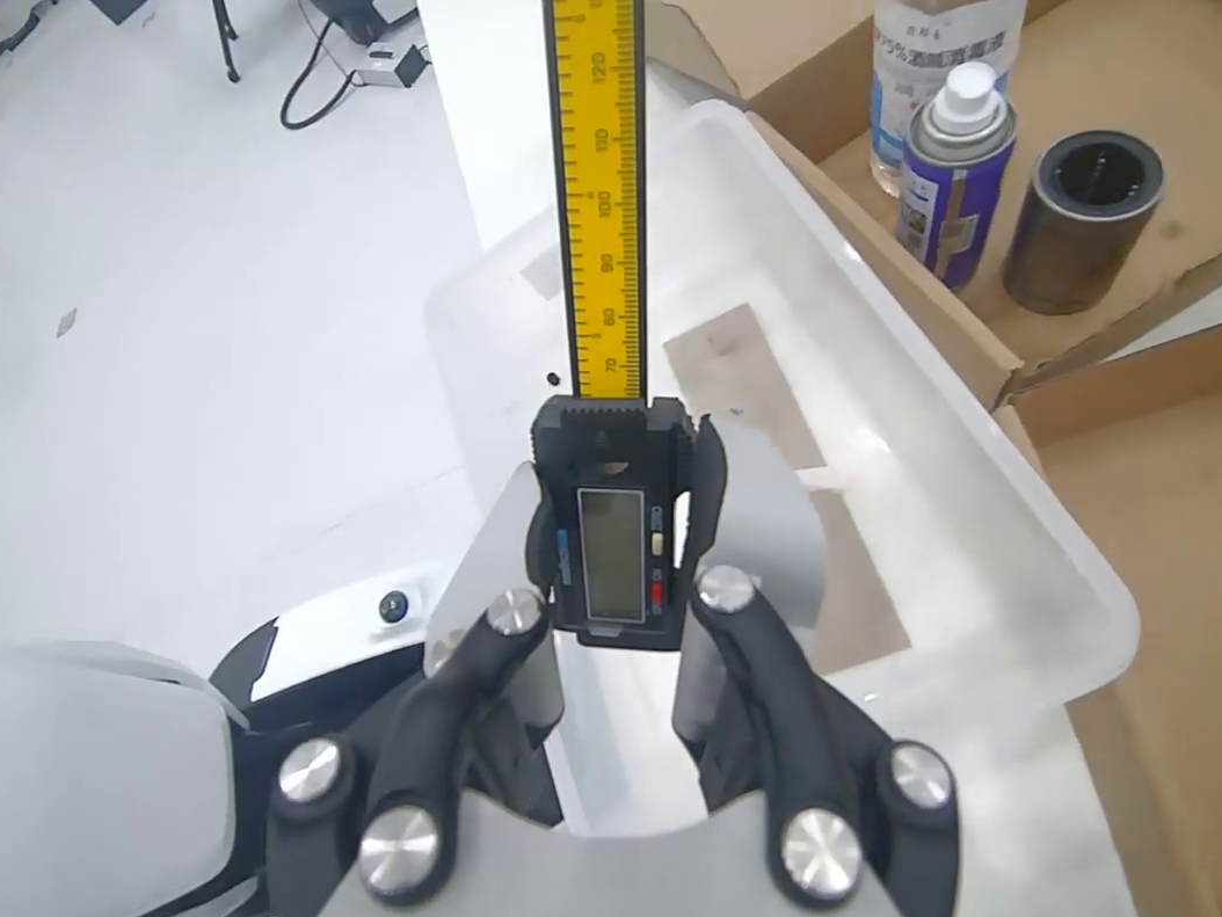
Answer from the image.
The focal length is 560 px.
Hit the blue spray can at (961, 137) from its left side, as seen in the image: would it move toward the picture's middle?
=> no
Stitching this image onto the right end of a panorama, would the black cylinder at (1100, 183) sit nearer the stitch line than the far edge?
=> no
